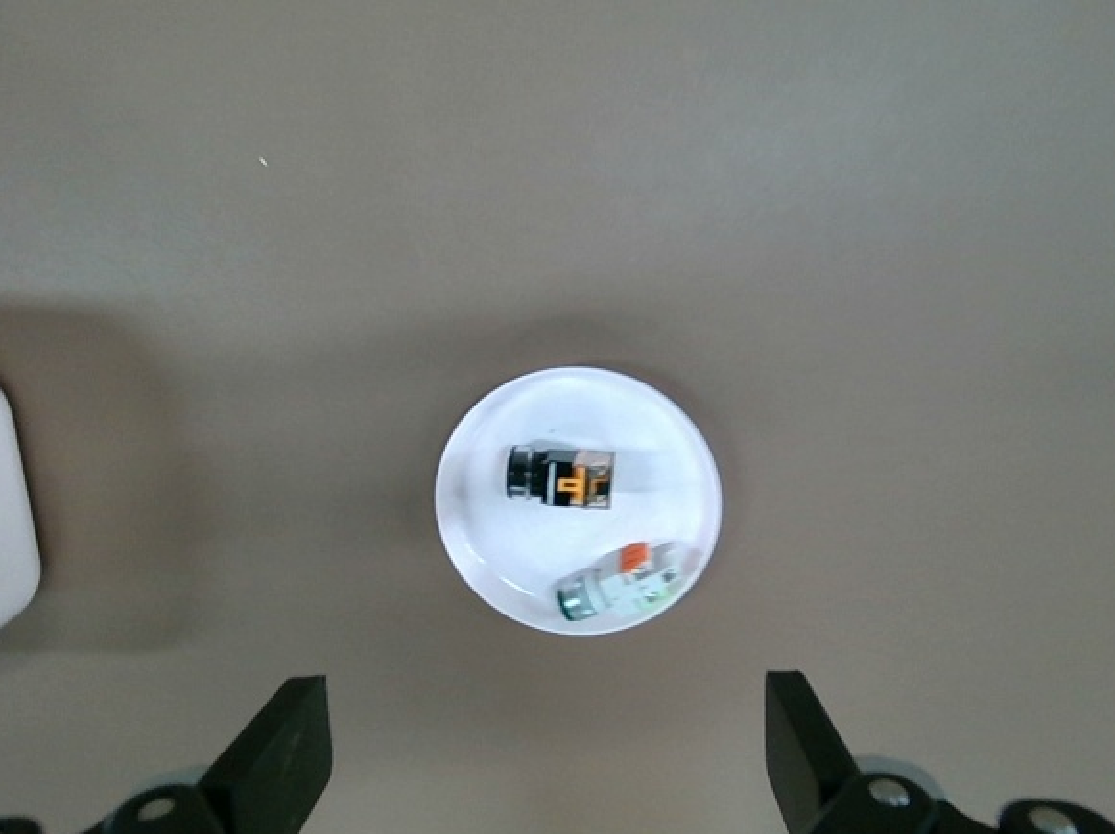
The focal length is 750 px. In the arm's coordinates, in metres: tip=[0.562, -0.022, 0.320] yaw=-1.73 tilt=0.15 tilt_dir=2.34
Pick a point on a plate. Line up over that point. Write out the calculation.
Plate: at (480, 532)
Spot straight below the gripper: (618, 394)
Offset right in the picture ≈ -0.093 m
Offset up in the picture ≈ -0.096 m
Picture right, in the arm's axes = (cos(yaw), sin(yaw)) = (cos(-1.73), sin(-1.73)) = (-0.159, -0.987)
Picture up, in the arm's axes = (-sin(yaw), cos(yaw)) = (0.987, -0.159)
Move = offset right × picture right + offset up × picture up = -0.093 × (-0.159, -0.987) + (-0.096) × (0.987, -0.159) = (-0.080, 0.107) m
Goal = tip + move = (0.562, -0.022) + (-0.080, 0.107) = (0.482, 0.085) m
Distance to move = √((-0.080)² + 0.107²) = 0.134 m
Lined up before the move (within 0.02 m)? 0.134 ≥ 0.02, so no
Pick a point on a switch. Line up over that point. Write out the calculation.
Switch: at (563, 478)
Spot straight below the gripper: (618, 394)
Offset right in the picture ≈ -0.032 m
Offset up in the picture ≈ -0.047 m
Picture right, in the arm's axes = (cos(yaw), sin(yaw)) = (cos(-1.73), sin(-1.73)) = (-0.159, -0.987)
Picture up, in the arm's axes = (-sin(yaw), cos(yaw)) = (0.987, -0.159)
Move = offset right × picture right + offset up × picture up = -0.032 × (-0.159, -0.987) + (-0.047) × (0.987, -0.159) = (-0.041, 0.039) m
Goal = tip + move = (0.562, -0.022) + (-0.041, 0.039) = (0.521, 0.017) m
Distance to move = √((-0.041)² + 0.039²) = 0.057 m
Lined up before the move (within 0.02 m)? 0.057 ≥ 0.02, so no
